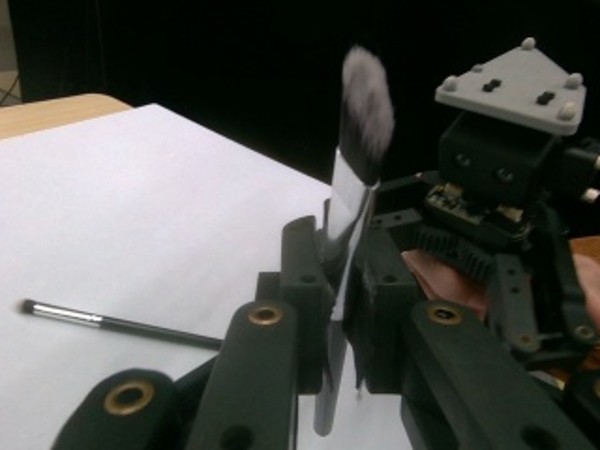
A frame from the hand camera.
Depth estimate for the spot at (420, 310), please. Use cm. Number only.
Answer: 7.0
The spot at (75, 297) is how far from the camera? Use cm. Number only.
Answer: 27.0
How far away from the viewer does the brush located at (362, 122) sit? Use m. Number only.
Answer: 0.071
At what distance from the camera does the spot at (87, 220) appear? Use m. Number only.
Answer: 0.335
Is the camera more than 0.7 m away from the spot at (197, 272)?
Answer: No.
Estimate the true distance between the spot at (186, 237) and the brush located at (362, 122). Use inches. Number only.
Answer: 12.1
